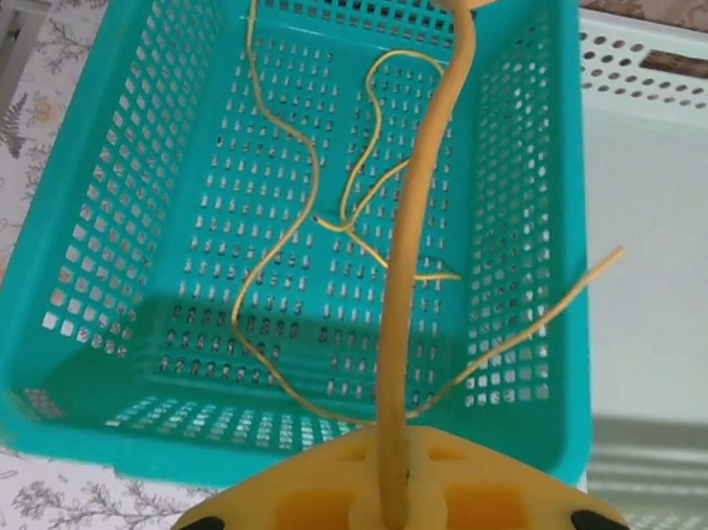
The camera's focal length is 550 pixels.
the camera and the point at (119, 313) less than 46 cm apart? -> Yes
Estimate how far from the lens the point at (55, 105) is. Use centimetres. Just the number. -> 37.9
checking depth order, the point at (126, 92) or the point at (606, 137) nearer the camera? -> point at (126, 92)
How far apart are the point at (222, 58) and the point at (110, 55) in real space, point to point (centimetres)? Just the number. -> 13.7
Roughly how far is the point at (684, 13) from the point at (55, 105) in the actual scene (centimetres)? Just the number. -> 48.6
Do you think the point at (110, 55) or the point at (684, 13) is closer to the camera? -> point at (110, 55)
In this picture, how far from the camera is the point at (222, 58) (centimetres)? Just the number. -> 40.1
